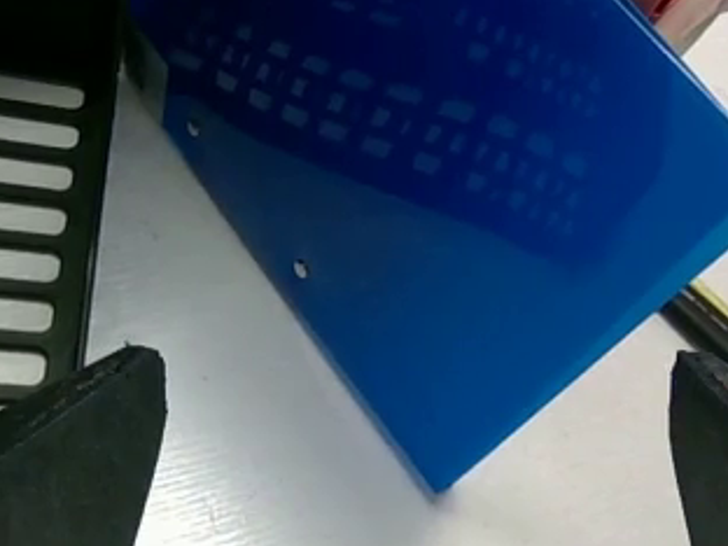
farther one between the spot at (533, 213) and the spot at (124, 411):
The spot at (533, 213)
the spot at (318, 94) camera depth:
36 cm
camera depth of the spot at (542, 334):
31 cm
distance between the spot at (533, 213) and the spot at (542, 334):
4 cm
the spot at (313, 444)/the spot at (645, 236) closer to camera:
The spot at (645, 236)
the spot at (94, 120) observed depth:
44 cm
